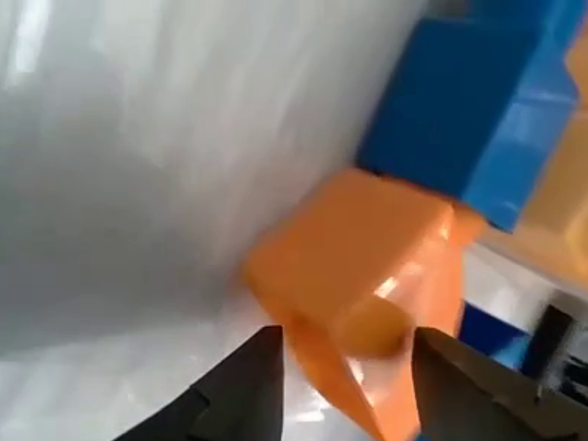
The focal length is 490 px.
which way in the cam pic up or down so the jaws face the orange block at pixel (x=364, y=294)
Up
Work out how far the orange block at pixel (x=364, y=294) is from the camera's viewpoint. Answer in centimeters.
9.2 cm
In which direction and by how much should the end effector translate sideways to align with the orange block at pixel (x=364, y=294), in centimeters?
Right 0.3 cm
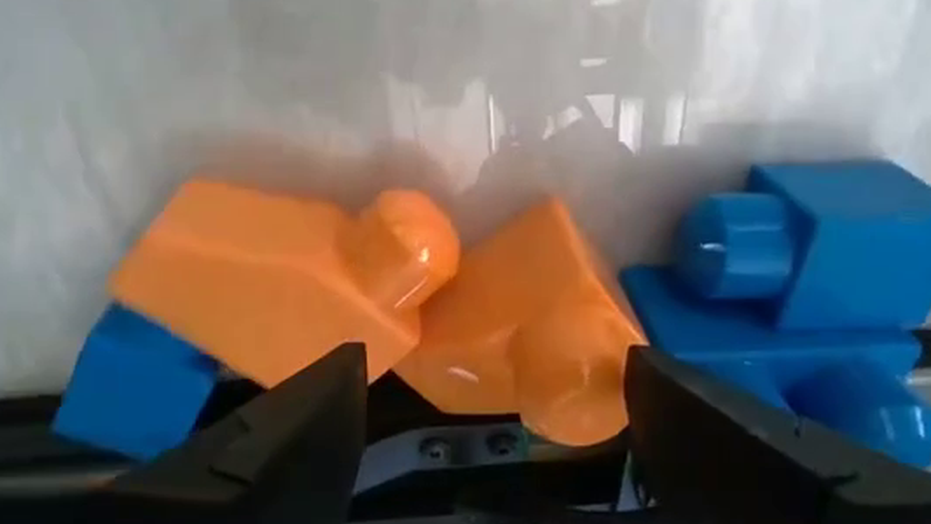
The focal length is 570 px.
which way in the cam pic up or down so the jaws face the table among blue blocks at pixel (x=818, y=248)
Up
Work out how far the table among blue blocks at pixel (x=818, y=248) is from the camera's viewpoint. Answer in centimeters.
12.6 cm
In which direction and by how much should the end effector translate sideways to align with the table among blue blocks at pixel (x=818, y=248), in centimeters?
Right 7.2 cm
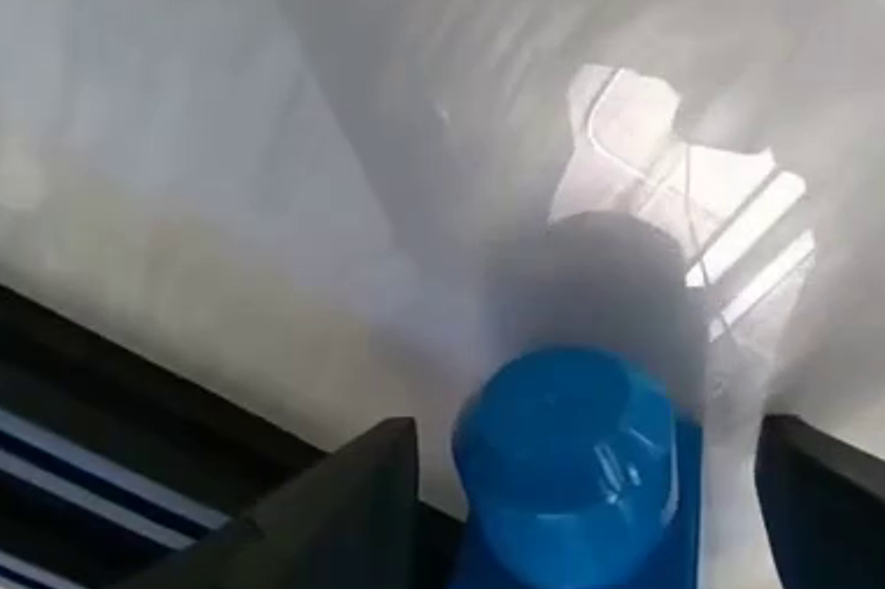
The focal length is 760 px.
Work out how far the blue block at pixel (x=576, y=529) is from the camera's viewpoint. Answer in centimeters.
8.2 cm
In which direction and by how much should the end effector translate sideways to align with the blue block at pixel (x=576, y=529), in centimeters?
Left 0.4 cm
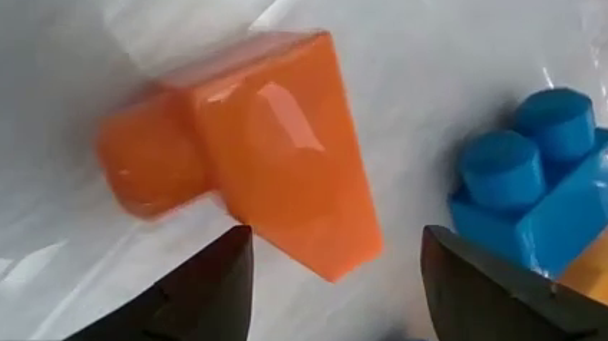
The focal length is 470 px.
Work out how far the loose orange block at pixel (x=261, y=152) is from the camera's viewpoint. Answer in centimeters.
10.3 cm
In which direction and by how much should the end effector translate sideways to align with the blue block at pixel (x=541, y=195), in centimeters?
Right 8.0 cm
